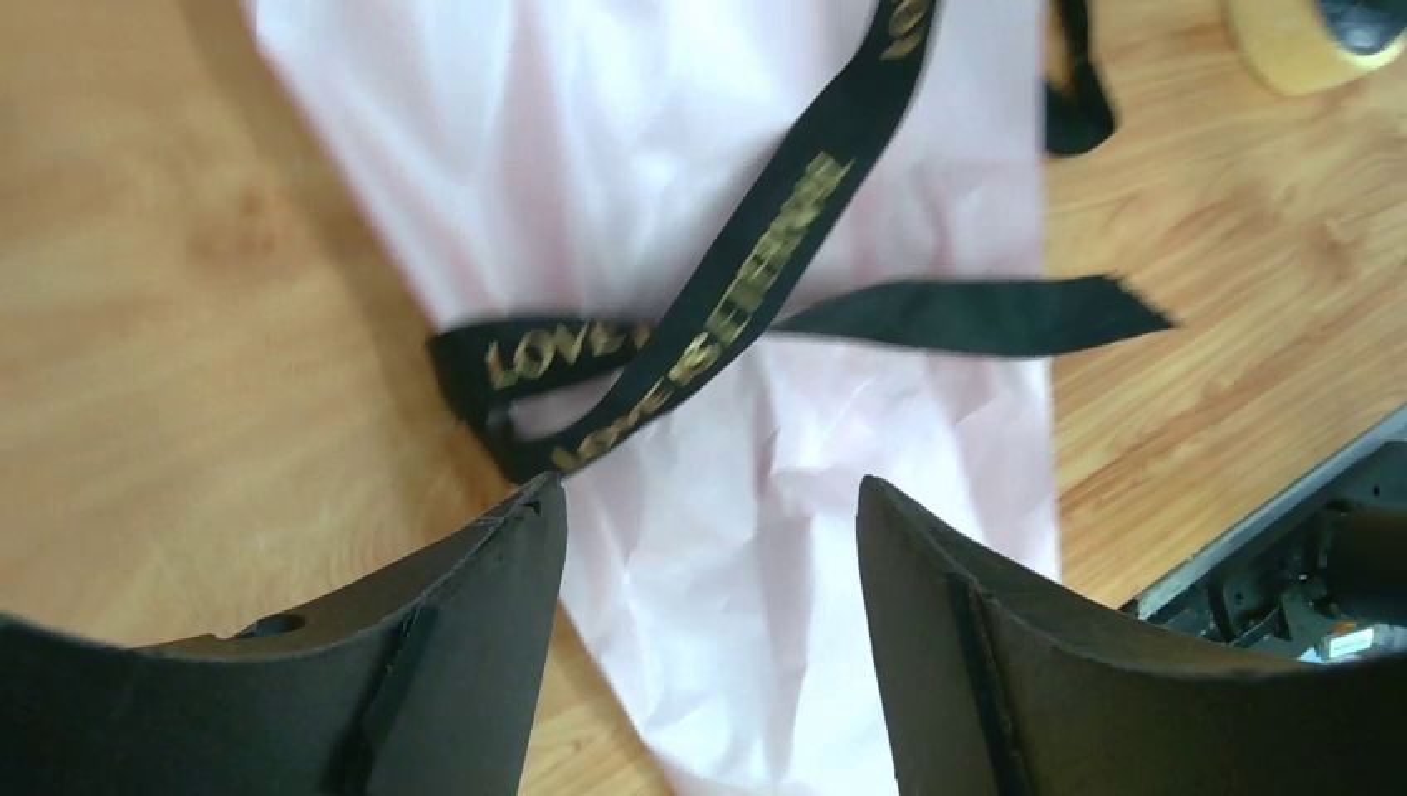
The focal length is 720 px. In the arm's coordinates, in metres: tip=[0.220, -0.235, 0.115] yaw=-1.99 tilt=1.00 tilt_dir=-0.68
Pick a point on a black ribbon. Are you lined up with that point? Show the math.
Black ribbon: at (505, 360)
Going straight down, the gripper lands at: (627, 476)
Offset right in the image ≈ -0.037 m
Offset up in the image ≈ 0.029 m
Image right, in the arm's axes = (cos(yaw), sin(yaw)) = (cos(-1.99), sin(-1.99)) = (-0.407, -0.913)
Image up, in the arm's axes = (-sin(yaw), cos(yaw)) = (0.913, -0.407)
Move = offset right × image right + offset up × image up = -0.037 × (-0.407, -0.913) + 0.029 × (0.913, -0.407) = (0.042, 0.022) m
New position = tip + move = (0.220, -0.235) + (0.042, 0.022) = (0.262, -0.213) m
Distance to move = √(0.042² + 0.022²) = 0.047 m
Lined up (within 0.02 m)? 0.047 ≥ 0.02, so no
